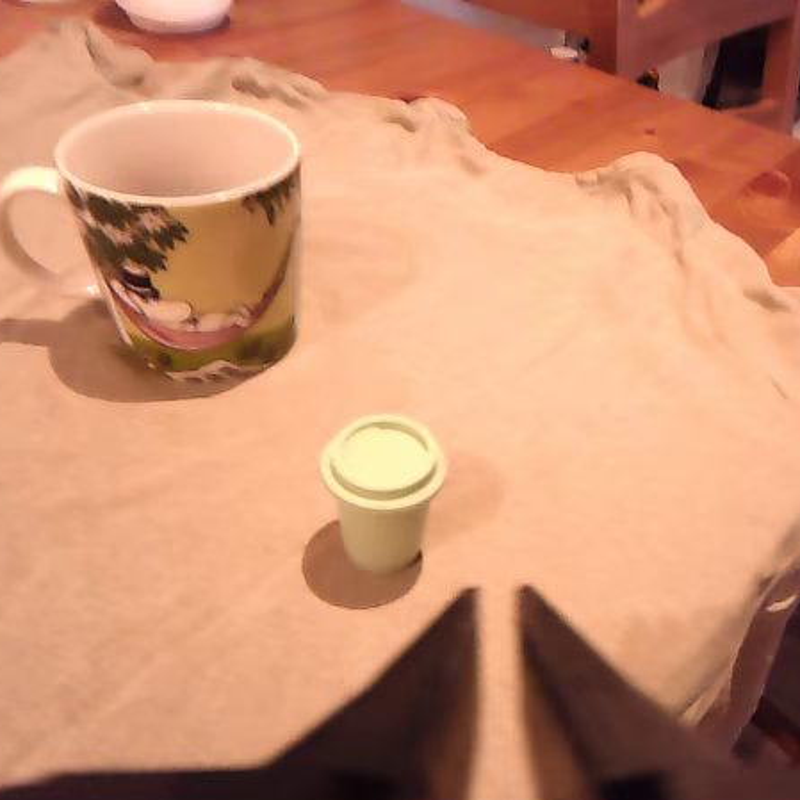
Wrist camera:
Input: How wide should I open the fingers to get around the mug?
Output: about 72 millimetres
Input: What would the mug measure tip to tip?
Output: about 106 millimetres
Input: Identify whichever of the mug and the pale green capsule lies farther from the camera.
Output: the mug
